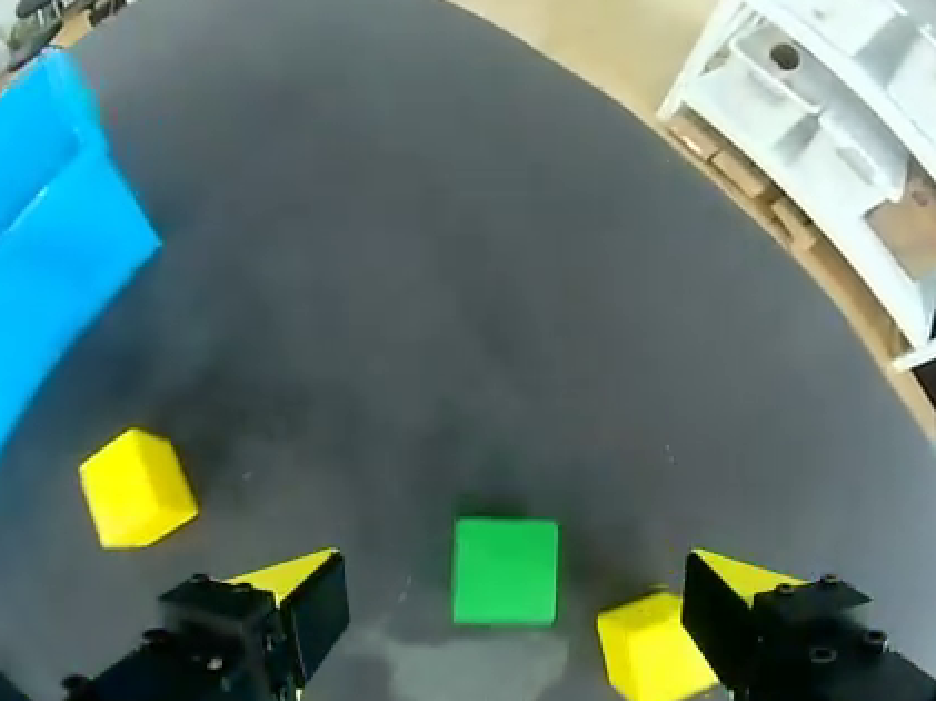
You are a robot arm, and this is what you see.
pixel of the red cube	Not found.
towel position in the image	Not found.
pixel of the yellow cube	(659, 650)
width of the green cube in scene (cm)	3.0
